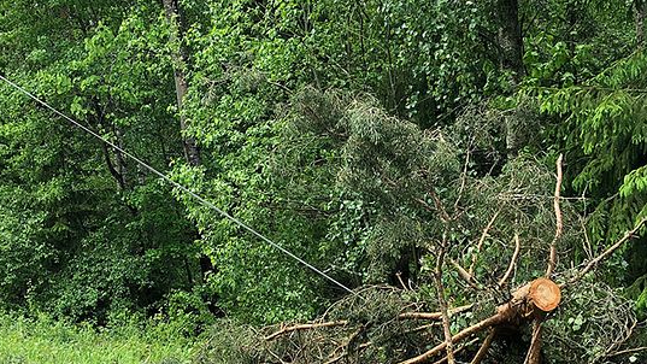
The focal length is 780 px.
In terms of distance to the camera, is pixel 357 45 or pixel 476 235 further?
pixel 357 45

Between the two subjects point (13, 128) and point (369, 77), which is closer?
point (369, 77)

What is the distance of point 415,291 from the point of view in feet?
21.7

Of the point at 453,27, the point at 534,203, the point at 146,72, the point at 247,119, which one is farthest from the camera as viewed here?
the point at 146,72

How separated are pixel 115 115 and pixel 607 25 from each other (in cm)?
937

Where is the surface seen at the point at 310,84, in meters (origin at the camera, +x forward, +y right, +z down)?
(10.18, -0.18, -1.24)

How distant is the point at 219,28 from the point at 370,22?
2.37m

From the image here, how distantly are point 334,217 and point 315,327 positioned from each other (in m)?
3.51

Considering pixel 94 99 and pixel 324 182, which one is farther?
pixel 94 99

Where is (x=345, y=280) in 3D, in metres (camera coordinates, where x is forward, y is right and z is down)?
(10.65, 0.29, 1.34)

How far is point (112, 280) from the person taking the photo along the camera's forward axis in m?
15.4

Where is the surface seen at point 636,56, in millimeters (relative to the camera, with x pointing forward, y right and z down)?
(7627, 2871, -1147)

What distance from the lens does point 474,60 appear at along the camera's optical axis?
31.3ft

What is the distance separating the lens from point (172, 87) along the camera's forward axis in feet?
51.7

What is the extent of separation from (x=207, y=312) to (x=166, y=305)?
1.86m

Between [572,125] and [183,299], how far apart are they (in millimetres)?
8873

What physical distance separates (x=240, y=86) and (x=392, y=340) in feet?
19.3

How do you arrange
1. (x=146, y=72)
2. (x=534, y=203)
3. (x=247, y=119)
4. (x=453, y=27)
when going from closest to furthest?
(x=534, y=203), (x=453, y=27), (x=247, y=119), (x=146, y=72)

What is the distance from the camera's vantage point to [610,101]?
7120 millimetres

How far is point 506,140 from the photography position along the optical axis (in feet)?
26.6

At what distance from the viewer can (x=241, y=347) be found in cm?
655

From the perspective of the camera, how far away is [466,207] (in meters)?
7.16

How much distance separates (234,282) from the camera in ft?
37.7
